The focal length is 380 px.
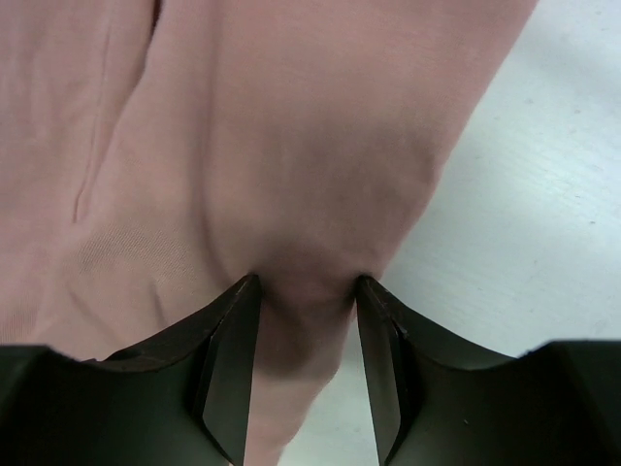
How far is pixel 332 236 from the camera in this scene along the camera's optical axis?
0.471 feet

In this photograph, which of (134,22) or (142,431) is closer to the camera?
(142,431)

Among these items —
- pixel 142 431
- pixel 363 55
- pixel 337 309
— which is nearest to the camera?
pixel 142 431

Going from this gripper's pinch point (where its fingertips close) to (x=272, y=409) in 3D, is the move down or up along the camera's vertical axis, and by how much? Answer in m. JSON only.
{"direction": "down", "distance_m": 0.058}

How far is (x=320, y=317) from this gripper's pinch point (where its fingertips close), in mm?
16

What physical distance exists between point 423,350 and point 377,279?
7.8 centimetres

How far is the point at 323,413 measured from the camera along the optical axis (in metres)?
0.175

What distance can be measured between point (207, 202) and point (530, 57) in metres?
0.122

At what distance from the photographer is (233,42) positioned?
0.126 metres

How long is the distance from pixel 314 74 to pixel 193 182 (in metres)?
0.059

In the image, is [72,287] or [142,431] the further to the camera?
[72,287]

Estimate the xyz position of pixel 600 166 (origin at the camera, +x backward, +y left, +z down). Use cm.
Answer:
(-13.6, -10.6, -2.3)

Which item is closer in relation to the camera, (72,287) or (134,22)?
(134,22)

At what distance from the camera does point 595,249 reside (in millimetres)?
147

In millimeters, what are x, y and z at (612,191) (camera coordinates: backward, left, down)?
(-139, -113, -15)

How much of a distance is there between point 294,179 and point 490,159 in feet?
0.231

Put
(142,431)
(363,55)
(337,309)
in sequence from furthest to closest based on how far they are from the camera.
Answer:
(337,309)
(363,55)
(142,431)

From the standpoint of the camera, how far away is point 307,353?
0.522 ft

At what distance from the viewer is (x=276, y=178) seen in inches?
5.49

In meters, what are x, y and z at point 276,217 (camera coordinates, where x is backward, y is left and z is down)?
(-0.143, 0.012, -0.005)

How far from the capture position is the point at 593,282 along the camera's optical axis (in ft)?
0.497

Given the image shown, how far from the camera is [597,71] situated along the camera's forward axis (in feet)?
0.413

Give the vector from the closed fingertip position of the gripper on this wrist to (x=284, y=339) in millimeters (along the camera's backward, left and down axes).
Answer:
(-9, 9, 24)

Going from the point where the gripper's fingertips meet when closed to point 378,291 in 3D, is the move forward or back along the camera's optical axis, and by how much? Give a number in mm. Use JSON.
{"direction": "back", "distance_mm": 29}

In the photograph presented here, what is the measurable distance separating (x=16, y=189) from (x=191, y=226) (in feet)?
0.235

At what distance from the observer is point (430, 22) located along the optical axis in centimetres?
11.8
